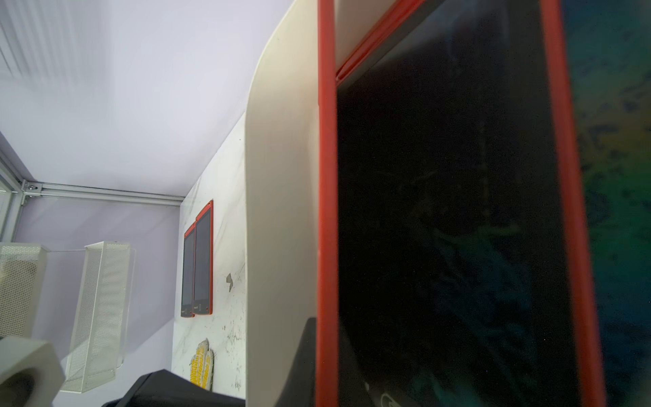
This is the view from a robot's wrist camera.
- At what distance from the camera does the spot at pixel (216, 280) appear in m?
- about 0.457 metres
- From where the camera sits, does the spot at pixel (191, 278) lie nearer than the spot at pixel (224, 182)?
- no
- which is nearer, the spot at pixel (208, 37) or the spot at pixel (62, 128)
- the spot at pixel (208, 37)
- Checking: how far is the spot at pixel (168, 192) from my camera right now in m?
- about 0.819 metres
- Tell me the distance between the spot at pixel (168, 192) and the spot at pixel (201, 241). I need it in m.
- about 0.386 metres
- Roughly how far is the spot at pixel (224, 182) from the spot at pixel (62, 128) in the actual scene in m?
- about 0.341 metres
